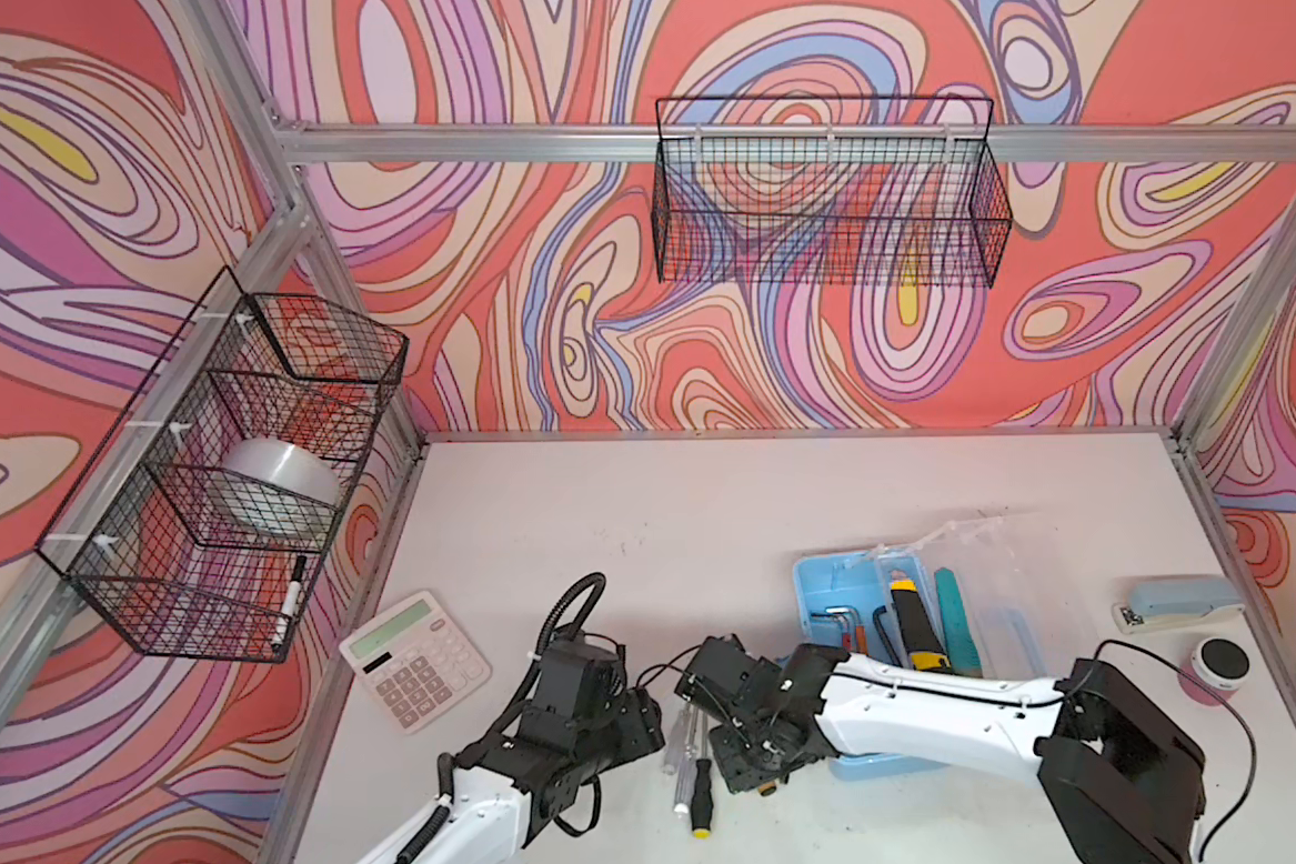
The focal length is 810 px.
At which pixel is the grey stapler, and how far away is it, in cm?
(1157, 602), 98.4 cm
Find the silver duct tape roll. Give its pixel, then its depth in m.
(283, 492), 0.711 m
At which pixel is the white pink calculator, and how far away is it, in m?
(420, 662), 0.965 m
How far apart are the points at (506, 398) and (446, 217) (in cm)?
29.3
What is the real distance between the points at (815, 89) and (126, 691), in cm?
90.5
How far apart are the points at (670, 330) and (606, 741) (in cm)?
61.5
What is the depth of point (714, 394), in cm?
123.0
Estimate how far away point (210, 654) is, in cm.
69.6
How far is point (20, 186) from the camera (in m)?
0.62
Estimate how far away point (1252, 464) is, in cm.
112.7
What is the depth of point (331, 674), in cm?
102.8
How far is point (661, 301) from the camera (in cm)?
111.0
